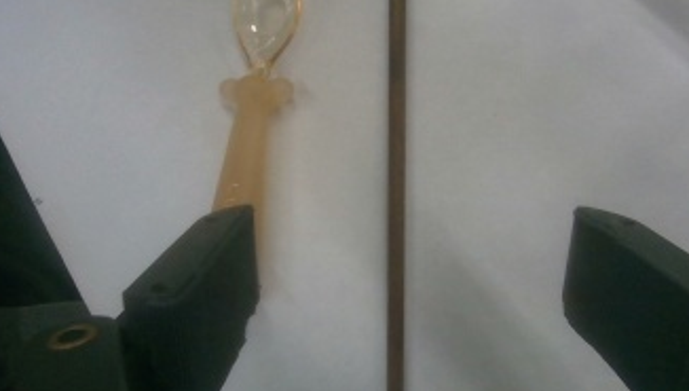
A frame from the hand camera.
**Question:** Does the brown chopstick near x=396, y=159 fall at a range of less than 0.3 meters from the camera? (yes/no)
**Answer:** yes

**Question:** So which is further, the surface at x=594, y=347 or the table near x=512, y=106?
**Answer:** the table near x=512, y=106

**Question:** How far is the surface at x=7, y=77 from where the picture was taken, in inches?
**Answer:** 8.0 inches

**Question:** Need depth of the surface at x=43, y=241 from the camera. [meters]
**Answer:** 0.242 meters

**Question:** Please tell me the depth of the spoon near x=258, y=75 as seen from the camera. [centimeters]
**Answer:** 17.4 centimeters

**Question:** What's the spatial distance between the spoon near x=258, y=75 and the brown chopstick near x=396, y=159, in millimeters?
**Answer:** 61 millimeters

